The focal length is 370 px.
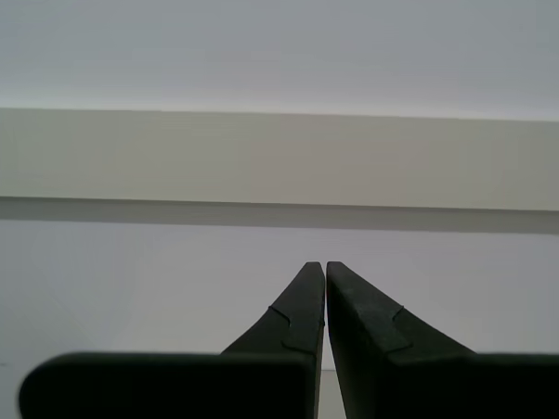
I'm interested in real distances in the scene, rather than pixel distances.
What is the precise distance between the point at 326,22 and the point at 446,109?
187mm

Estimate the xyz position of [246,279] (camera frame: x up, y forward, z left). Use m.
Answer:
(-0.106, 0.551, 0.049)

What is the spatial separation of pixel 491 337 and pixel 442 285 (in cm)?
12.8

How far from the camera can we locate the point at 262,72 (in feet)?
1.502

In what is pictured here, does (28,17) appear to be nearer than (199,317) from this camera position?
Yes

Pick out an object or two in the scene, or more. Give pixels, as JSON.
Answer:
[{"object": "pale band", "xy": [280, 154]}]

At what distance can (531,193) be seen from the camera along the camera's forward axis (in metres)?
0.483

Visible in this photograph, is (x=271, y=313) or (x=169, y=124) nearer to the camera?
(x=271, y=313)

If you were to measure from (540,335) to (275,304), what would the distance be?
67.6cm

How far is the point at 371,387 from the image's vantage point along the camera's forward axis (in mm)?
63

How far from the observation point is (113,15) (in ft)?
1.443

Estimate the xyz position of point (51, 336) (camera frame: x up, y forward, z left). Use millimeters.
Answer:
(-197, 568, 354)

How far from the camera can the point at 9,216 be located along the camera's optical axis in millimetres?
532

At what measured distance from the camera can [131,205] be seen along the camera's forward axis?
52.8 centimetres

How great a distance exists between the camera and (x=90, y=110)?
0.447 metres

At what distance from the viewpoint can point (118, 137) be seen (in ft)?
1.503

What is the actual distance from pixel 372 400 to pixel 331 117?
41.5 centimetres

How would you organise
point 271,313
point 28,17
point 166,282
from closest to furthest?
point 271,313, point 28,17, point 166,282
